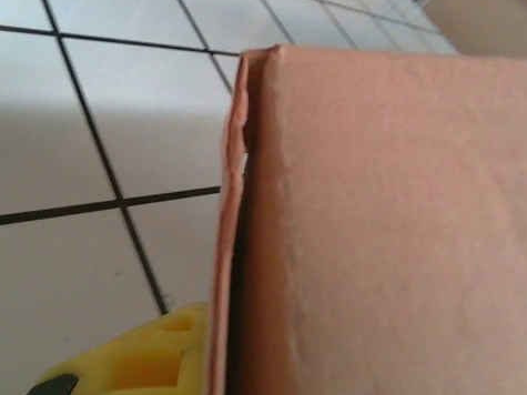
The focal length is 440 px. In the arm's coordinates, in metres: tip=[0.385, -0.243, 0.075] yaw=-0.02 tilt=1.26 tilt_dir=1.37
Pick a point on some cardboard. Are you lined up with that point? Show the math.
Cardboard: at (392, 285)
Going straight down, the gripper lands at: (217, 328)
Offset right in the picture ≈ -0.002 m
Offset up in the picture ≈ -0.011 m (measured parallel to the ground, though from here the point appears above the landing spot)
Picture right, in the arm's axes = (cos(yaw), sin(yaw)) = (cos(-0.02), sin(-0.02)) = (1.000, -0.020)
Picture up, in the arm's axes = (-sin(yaw), cos(yaw)) = (0.020, 1.000)
Move = offset right * picture right + offset up * picture up = -0.002 * (1.000, -0.020) + (-0.011) * (0.020, 1.000) = (-0.002, -0.011) m
New position = tip + move = (0.385, -0.243) + (-0.002, -0.011) = (0.383, -0.254) m
Length of the move = sqrt((-0.002)^2 + (-0.011)^2) = 0.011 m
Lined up (within 0.02 m)? 0.011 < 0.02, so yes
